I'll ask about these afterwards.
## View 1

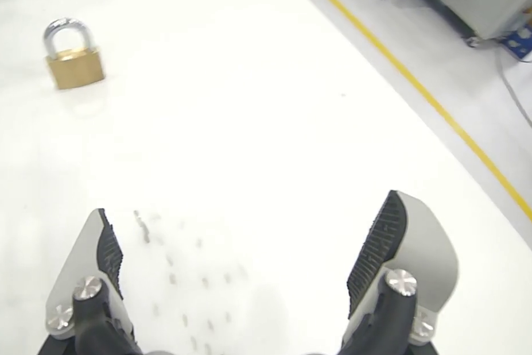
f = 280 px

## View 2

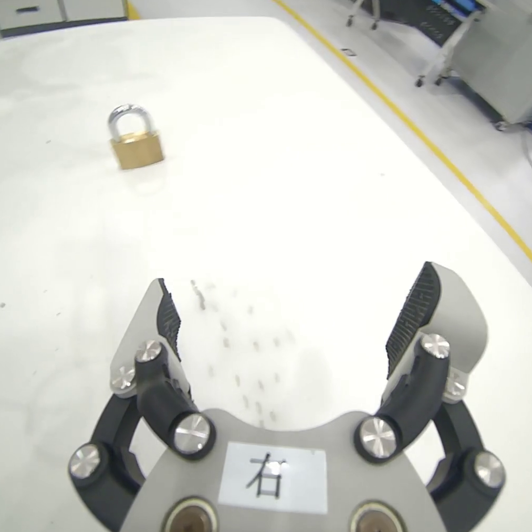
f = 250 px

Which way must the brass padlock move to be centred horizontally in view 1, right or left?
Right
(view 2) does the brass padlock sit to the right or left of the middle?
Left
